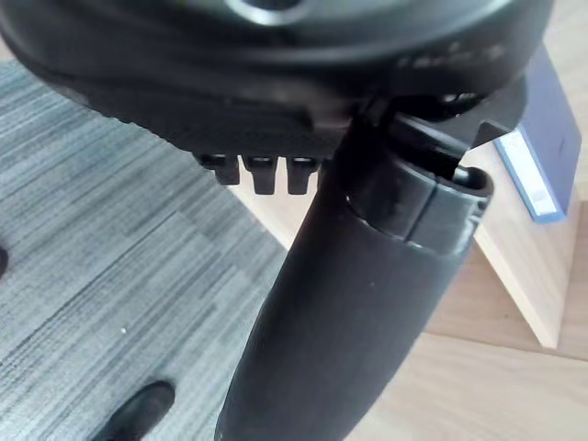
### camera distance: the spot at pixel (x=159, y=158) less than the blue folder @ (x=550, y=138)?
no

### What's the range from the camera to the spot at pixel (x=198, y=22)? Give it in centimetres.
Somewhere near 3.4 centimetres.

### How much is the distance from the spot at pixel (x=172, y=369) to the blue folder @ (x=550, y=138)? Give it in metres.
It comes to 0.743 metres.

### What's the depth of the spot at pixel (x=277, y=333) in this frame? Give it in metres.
About 0.059 metres from the camera.

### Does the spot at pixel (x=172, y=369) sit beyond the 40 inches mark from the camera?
no

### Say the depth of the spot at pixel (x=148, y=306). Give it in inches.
Looks like 21.0 inches.

